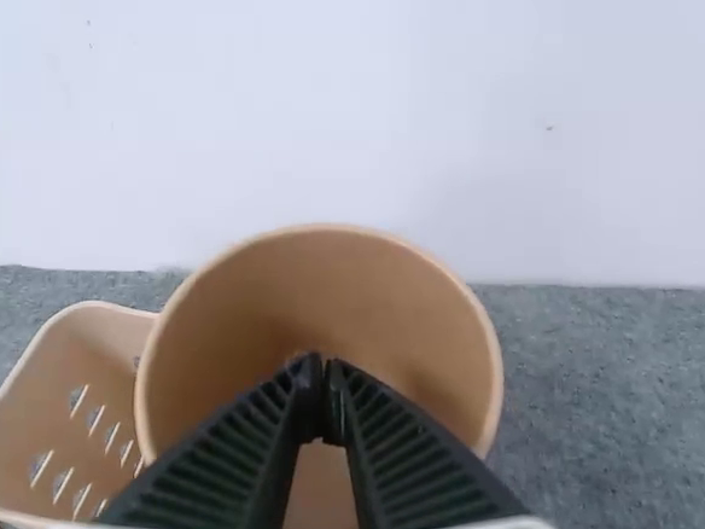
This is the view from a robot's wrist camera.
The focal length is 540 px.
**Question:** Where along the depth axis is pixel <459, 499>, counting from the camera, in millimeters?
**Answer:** ~83 millimeters

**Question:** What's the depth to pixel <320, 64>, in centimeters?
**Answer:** ~30.3 centimeters

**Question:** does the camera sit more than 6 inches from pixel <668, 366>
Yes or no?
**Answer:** yes

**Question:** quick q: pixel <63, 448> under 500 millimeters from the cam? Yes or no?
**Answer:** yes

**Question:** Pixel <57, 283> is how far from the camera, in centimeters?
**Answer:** ~40.2 centimeters

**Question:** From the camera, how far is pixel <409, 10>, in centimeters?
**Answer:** ~27.4 centimeters

